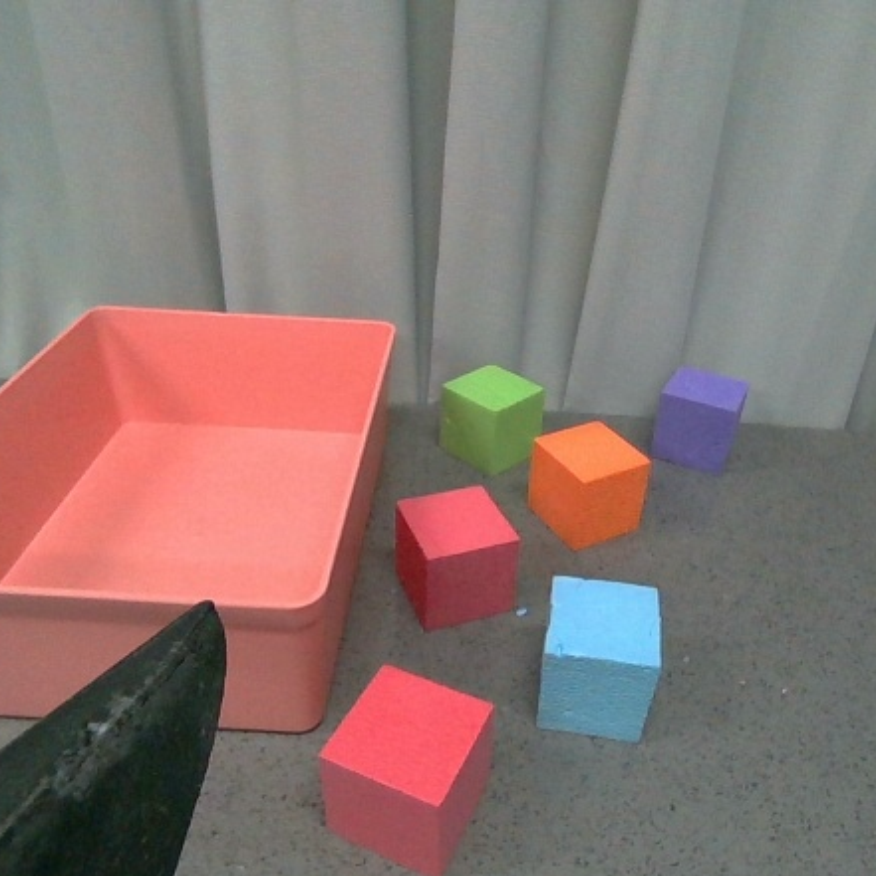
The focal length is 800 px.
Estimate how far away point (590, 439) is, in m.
0.590
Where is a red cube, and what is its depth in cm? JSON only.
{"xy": [406, 763], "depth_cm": 34.5}
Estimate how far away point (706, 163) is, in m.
0.626
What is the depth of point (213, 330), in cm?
64.2
